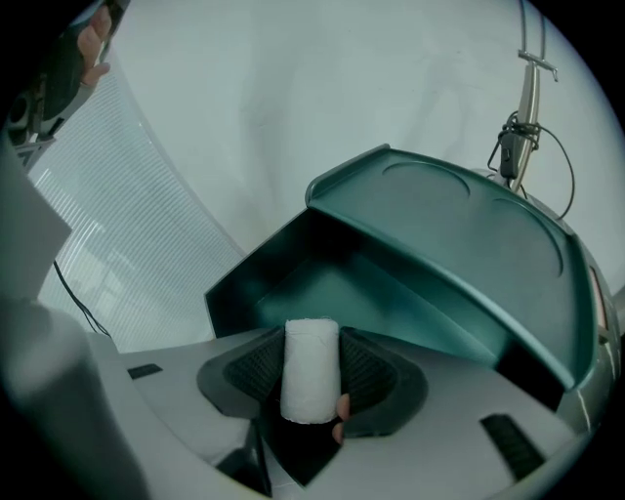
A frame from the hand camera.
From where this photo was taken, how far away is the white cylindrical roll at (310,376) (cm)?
7.6cm
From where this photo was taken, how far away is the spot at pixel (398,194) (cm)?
10.6cm
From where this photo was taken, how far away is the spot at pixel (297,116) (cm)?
41.2cm
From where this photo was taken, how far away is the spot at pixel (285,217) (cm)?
89.6cm
